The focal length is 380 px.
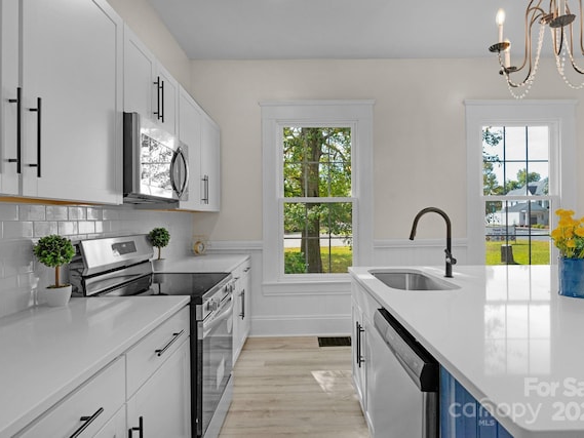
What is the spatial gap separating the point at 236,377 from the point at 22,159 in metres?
2.26

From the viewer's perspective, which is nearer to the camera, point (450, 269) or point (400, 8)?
point (450, 269)

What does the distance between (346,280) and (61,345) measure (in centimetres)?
313

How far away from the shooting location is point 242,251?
13.0ft

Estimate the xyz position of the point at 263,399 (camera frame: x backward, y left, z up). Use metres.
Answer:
(-2.55, 0.19, -1.20)

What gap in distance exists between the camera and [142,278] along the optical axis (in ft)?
7.94

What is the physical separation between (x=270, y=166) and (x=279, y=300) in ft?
4.54

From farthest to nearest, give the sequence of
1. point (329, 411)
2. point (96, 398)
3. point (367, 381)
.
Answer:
1. point (329, 411)
2. point (367, 381)
3. point (96, 398)

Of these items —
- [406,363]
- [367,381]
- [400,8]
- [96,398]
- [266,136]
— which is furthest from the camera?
[266,136]

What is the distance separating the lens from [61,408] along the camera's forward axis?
2.82ft

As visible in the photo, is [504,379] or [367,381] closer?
[504,379]

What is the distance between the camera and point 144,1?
9.41 ft

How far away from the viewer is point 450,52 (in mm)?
3811

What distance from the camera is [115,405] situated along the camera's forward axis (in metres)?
1.11

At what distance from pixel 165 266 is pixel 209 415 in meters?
1.33

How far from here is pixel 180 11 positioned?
10.1 ft

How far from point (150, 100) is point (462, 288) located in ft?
6.20

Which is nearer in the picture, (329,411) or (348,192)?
(329,411)

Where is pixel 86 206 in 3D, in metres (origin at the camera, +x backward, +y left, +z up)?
(-2.06, 1.09, 0.07)

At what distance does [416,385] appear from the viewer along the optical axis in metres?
1.13

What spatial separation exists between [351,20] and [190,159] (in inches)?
70.3

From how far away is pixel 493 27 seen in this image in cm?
331

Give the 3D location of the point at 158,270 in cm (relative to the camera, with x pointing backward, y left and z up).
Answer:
(-273, 94, -36)
